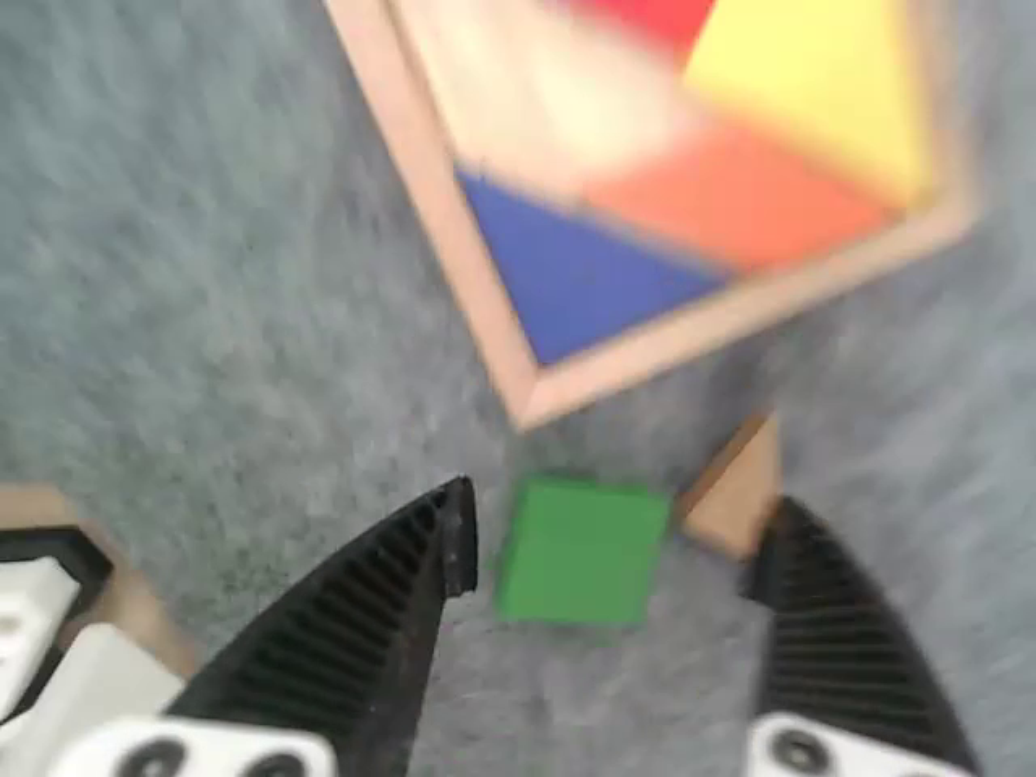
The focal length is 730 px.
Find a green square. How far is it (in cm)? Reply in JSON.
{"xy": [581, 551], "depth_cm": 17.7}
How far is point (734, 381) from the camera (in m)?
0.179
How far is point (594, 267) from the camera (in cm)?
16.1
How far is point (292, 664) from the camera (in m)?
0.087
